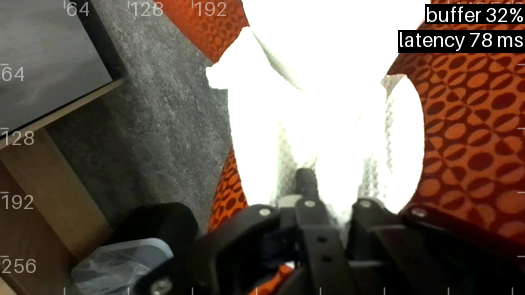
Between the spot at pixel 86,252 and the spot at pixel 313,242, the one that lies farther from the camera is the spot at pixel 86,252.
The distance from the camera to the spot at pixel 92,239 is 4.8 feet.
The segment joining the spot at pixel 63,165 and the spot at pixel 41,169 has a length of 0.3 feet.
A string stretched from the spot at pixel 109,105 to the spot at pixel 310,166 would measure 4.2 feet.
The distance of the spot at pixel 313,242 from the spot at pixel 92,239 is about 5.3 feet.
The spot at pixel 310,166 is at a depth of 0.6 feet.
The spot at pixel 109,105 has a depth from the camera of 4.2 feet.
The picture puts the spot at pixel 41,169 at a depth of 4.3 feet.
